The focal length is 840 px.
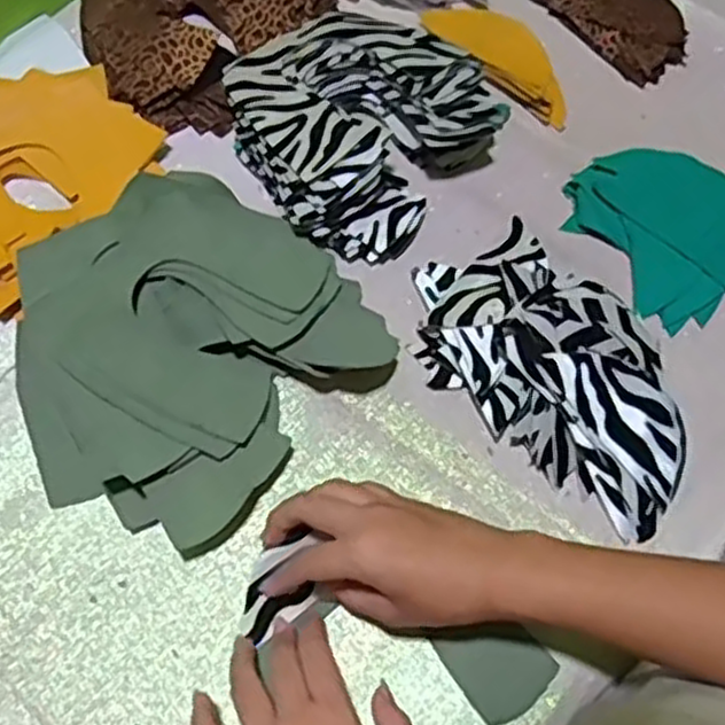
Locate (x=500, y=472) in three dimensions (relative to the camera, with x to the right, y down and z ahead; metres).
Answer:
(0.086, 0.068, 0.532)

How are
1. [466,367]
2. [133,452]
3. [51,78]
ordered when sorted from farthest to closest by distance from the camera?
[51,78] > [466,367] > [133,452]

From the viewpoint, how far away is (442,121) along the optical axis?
563 mm

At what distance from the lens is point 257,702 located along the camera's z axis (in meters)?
0.427

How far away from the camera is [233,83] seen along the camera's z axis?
0.588 metres

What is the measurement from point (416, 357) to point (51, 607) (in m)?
0.266

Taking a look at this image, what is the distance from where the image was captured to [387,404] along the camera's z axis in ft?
1.782

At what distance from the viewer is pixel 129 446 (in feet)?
1.598

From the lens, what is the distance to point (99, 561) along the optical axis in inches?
19.77

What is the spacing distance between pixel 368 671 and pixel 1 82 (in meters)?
0.475

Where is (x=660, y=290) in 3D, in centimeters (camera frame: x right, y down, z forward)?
(20.6, -5.0, 58.3)

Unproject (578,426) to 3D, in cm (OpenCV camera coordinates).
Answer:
(13.1, 3.8, 51.6)

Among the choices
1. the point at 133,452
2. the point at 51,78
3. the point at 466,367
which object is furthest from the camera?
the point at 51,78

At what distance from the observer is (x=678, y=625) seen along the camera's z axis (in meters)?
0.400

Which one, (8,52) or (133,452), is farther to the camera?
(8,52)

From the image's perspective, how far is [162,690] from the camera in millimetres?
475

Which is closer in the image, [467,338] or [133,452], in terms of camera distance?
[133,452]

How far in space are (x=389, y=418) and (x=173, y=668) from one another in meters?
0.191

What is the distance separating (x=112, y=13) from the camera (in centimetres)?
62.6

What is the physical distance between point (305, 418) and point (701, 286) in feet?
0.938

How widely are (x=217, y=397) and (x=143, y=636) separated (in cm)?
14.1

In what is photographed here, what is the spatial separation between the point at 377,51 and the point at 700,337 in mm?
301
